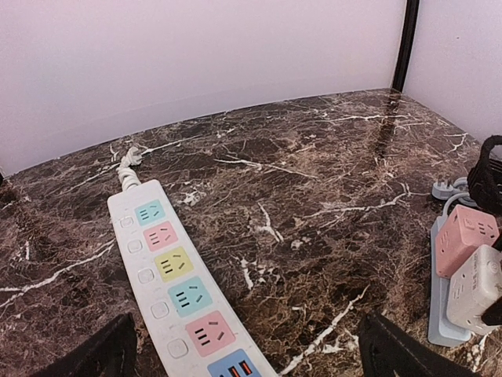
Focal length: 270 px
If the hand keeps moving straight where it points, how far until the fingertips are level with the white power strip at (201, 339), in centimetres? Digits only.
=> 7.0
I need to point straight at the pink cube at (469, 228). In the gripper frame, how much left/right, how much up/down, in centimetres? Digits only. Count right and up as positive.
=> [22.5, -3.2]
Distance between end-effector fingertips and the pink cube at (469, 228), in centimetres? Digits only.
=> 25.2
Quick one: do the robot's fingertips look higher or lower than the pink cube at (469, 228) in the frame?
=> lower
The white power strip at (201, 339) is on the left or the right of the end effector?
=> left
